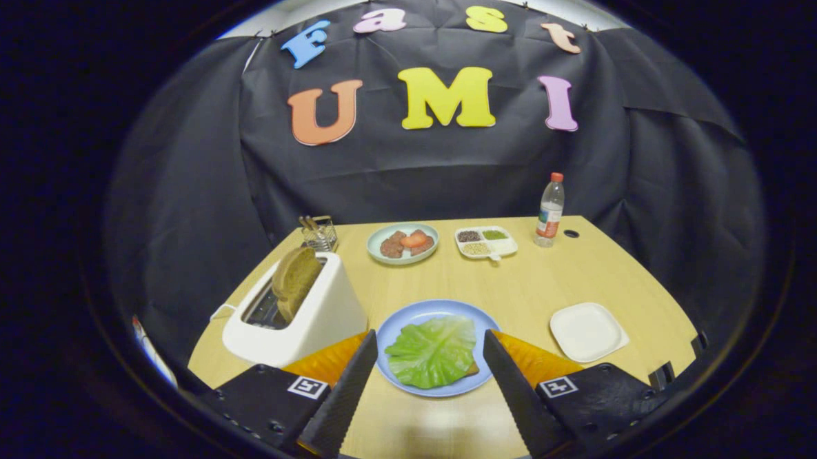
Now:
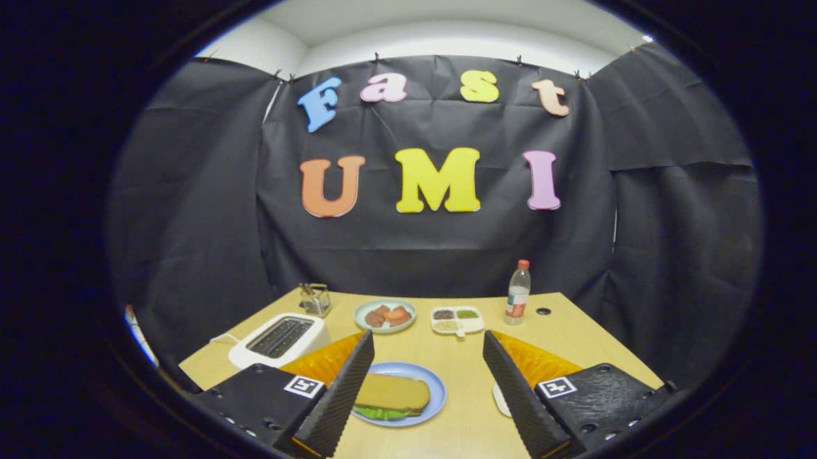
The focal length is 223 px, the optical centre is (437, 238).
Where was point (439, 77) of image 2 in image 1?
[442, 10]
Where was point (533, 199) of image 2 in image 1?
[551, 119]
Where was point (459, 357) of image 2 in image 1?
[499, 286]
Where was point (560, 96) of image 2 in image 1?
[570, 38]
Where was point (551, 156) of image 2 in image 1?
[567, 83]
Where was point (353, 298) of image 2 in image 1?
[362, 228]
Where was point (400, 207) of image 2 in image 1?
[406, 123]
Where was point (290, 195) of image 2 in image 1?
[278, 129]
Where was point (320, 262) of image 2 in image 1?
[319, 194]
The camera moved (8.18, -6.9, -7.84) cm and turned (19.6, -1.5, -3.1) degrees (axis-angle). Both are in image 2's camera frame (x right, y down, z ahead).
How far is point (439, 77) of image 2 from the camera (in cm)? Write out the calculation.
In image 1: (442, 10)
Lens distortion: too large to triangulate
Estimated depth ≈ 82.1 cm
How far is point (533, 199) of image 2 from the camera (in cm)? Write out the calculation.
In image 1: (551, 119)
Lens distortion: too large to triangulate
Estimated depth ≈ 90.8 cm
